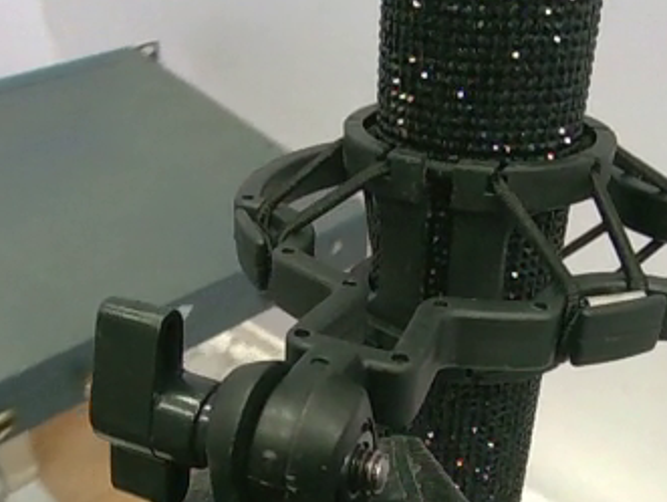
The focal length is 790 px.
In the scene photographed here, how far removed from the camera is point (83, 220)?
1.552 feet

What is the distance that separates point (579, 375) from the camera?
579 mm

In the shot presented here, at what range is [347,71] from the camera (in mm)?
581

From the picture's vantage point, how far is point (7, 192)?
490 mm

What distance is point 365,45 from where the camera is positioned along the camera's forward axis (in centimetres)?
55.8

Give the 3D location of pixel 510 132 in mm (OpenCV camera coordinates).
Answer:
(31, -20, 140)

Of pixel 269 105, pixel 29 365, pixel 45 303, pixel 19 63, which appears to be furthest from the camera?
pixel 19 63

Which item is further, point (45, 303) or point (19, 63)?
point (19, 63)

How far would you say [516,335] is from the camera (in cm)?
13.2

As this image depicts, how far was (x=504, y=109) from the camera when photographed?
0.138m

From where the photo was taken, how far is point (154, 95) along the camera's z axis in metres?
0.601

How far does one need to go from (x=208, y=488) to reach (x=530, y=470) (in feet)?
2.011

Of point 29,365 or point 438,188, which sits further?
point 29,365

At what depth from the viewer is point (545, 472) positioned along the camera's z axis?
0.659 meters

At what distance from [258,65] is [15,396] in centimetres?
35.1

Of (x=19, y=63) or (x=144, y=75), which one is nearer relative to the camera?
(x=144, y=75)

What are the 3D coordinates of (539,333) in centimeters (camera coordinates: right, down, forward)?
(3.5, 1.4, 13.2)

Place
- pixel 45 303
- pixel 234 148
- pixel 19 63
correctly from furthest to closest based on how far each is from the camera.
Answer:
1. pixel 19 63
2. pixel 234 148
3. pixel 45 303

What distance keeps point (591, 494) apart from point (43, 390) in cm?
45.4

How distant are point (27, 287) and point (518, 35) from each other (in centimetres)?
35.3

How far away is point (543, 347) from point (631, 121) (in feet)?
1.182

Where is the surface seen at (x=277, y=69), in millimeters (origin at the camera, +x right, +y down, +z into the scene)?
(-43, -137, 628)

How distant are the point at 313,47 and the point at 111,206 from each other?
19.9cm
